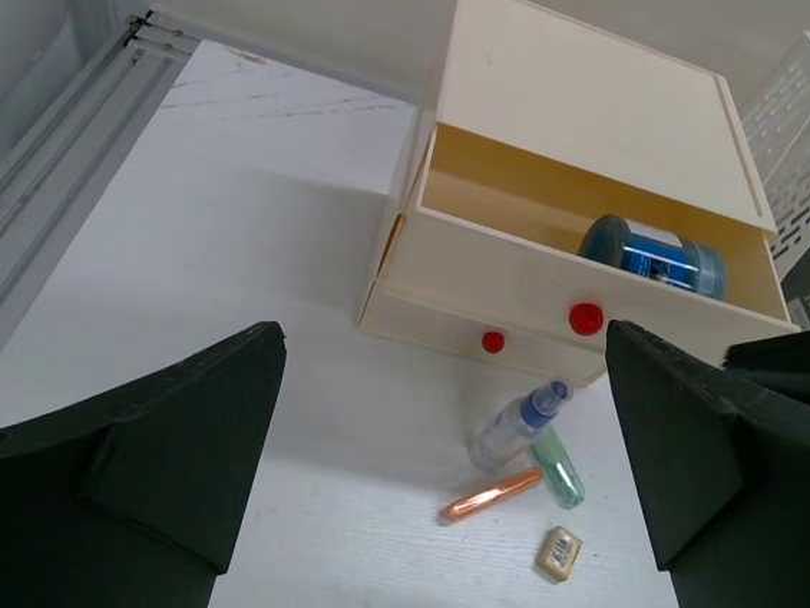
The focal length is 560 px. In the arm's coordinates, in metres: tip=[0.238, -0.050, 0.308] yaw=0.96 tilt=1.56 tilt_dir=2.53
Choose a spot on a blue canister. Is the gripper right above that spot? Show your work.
Blue canister: at (653, 257)
Spot straight below the gripper: (311, 560)
Offset right in the image ≈ 0.144 m
Offset up in the image ≈ 0.120 m
Image right, in the arm's axes = (cos(yaw), sin(yaw)) = (cos(0.96), sin(0.96)) = (0.574, 0.819)
Image up, in the arm's axes = (-sin(yaw), cos(yaw)) = (-0.819, 0.574)
Move = offset right × image right + offset up × image up = 0.144 × (0.574, 0.819) + 0.120 × (-0.819, 0.574) = (-0.016, 0.187) m
Target = tip + move = (0.238, -0.050) + (-0.016, 0.187) = (0.222, 0.137) m
Length of the move = √((-0.016)² + 0.187²) = 0.188 m
Lined up (within 0.02 m)? 0.188 ≥ 0.02, so no
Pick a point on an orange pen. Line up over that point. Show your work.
Orange pen: at (491, 498)
Spot straight below the gripper: (311, 560)
Offset right in the image ≈ 0.125 m
Offset up in the image ≈ 0.048 m
Image right, in the arm's axes = (cos(yaw), sin(yaw)) = (cos(0.96), sin(0.96)) = (0.574, 0.819)
Image up, in the arm's axes = (-sin(yaw), cos(yaw)) = (-0.819, 0.574)
Move = offset right × image right + offset up × image up = 0.125 × (0.574, 0.819) + 0.048 × (-0.819, 0.574) = (0.032, 0.130) m
Target = tip + move = (0.238, -0.050) + (0.032, 0.130) = (0.270, 0.080) m
Length of the move = √(0.032² + 0.130²) = 0.134 m
Lined up before moving (within 0.02 m)? 0.134 ≥ 0.02, so no
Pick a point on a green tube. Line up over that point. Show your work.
Green tube: at (558, 471)
Spot straight below the gripper: (311, 560)
Offset right in the image ≈ 0.189 m
Offset up in the image ≈ 0.077 m
Image right, in the arm's axes = (cos(yaw), sin(yaw)) = (cos(0.96), sin(0.96)) = (0.574, 0.819)
Image up, in the arm's axes = (-sin(yaw), cos(yaw)) = (-0.819, 0.574)
Move = offset right × image right + offset up × image up = 0.189 × (0.574, 0.819) + 0.077 × (-0.819, 0.574) = (0.045, 0.199) m
Target = tip + move = (0.238, -0.050) + (0.045, 0.199) = (0.283, 0.149) m
Length of the move = √(0.045² + 0.199²) = 0.204 m
Lined up before moving (within 0.02 m)? 0.204 ≥ 0.02, so no
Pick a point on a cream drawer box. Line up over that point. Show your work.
Cream drawer box: at (588, 92)
Spot straight below the gripper: (311, 560)
Offset right in the image ≈ 0.115 m
Offset up in the image ≈ 0.244 m
Image right, in the arm's axes = (cos(yaw), sin(yaw)) = (cos(0.96), sin(0.96)) = (0.574, 0.819)
Image up, in the arm's axes = (-sin(yaw), cos(yaw)) = (-0.819, 0.574)
Move = offset right × image right + offset up × image up = 0.115 × (0.574, 0.819) + 0.244 × (-0.819, 0.574) = (-0.134, 0.234) m
Target = tip + move = (0.238, -0.050) + (-0.134, 0.234) = (0.104, 0.184) m
Length of the move = √((-0.134)² + 0.234²) = 0.270 m
Lined up before moving (within 0.02 m)? 0.270 ≥ 0.02, so no
